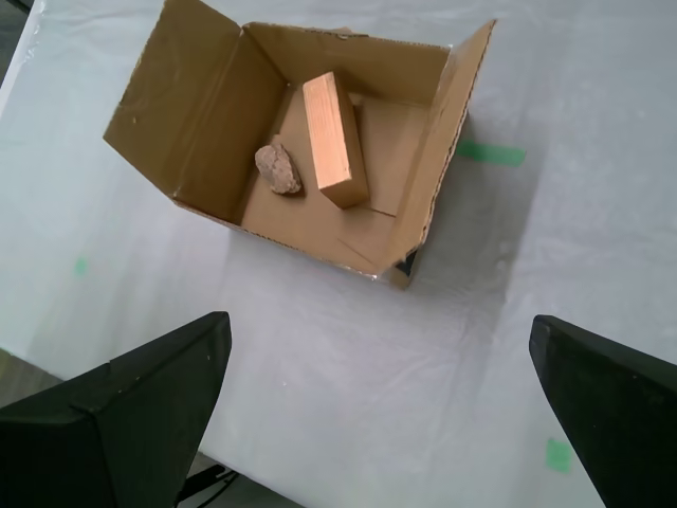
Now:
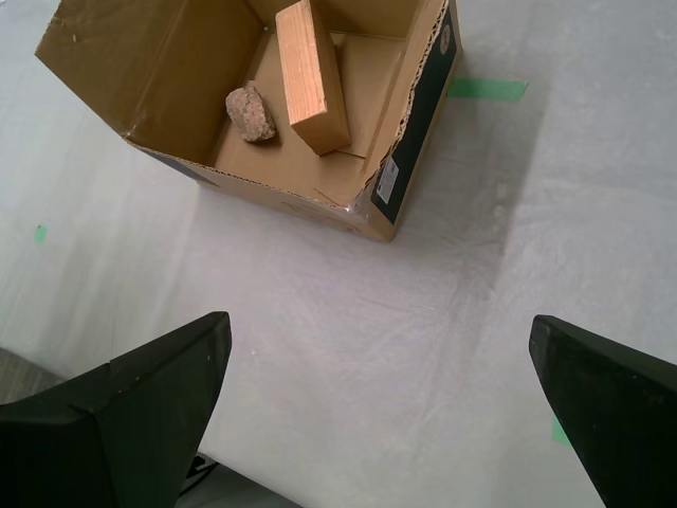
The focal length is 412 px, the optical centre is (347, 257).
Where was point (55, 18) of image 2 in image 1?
[120, 106]
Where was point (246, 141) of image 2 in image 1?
[274, 192]
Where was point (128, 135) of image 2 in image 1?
[174, 196]
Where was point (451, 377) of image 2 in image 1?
[459, 409]
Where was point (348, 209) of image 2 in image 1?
[375, 276]
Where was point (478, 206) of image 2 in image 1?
[482, 260]
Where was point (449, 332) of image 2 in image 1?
[457, 370]
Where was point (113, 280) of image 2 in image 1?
[152, 313]
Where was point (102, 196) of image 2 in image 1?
[138, 234]
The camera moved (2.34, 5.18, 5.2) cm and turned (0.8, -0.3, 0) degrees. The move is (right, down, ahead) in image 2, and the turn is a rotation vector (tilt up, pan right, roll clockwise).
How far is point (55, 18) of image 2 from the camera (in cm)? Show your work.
In image 1: (120, 106)
Lens distortion: small
Without the rotation = (120, 106) rotated by (-0.8, 0.3, 0) degrees = (124, 113)
Parallax in y = 113 - 18 = 95 px
Pixels from centre = 113 - 257 = -144 px
Depth = (focal length * move down - pixels from centre * move ahead) / parallax = (412 * 5.18 - (-144) * 5.2) / 95 = (2134.16 - (-748.8)) / 95 = 2882.96 / 95 = 30.3 cm
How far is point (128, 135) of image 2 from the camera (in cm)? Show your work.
In image 1: (174, 196)
Lens distortion: small
Without the rotation = (174, 196) rotated by (-0.8, 0.3, 0) degrees = (177, 202)
Parallax in y = 202 - 135 = 67 px
Pixels from centre = 202 - 257 = -55 px
Depth = (focal length * move down - pixels from centre * move ahead) / parallax = (412 * 5.18 - (-55) * 5.2) / 67 = (2134.16 - (-286)) / 67 = 2420.16 / 67 = 36.1 cm
